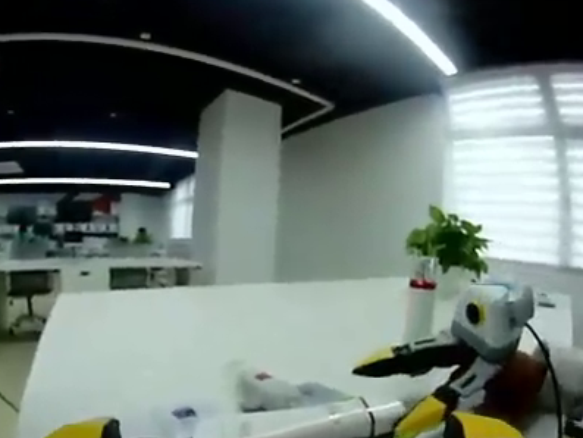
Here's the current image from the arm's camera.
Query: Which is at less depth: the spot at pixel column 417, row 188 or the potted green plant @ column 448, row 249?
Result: The potted green plant @ column 448, row 249, by the look of it.
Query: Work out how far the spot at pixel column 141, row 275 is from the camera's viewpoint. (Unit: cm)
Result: That's 301.7 centimeters.
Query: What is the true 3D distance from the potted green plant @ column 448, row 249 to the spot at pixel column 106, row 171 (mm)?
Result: roughly 5628 millimeters
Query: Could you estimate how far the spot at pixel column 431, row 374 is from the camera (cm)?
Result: About 37.1 centimeters from the camera.
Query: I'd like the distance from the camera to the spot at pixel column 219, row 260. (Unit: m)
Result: Estimated at 2.908 meters.
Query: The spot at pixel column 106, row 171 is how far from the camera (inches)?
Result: It's roughly 194.8 inches from the lens.
